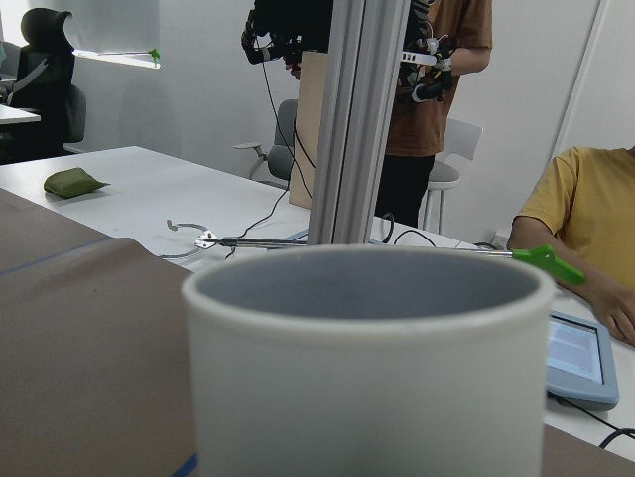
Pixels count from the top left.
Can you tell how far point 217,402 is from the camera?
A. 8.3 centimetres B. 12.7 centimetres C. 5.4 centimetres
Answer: A.
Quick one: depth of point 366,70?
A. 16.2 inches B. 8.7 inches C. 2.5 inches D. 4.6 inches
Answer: A.
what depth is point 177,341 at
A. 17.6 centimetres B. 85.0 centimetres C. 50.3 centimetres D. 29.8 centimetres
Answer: C.
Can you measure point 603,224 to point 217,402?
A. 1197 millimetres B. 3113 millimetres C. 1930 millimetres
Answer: A.
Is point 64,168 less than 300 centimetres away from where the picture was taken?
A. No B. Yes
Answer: B.
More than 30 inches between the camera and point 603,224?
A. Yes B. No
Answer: A.
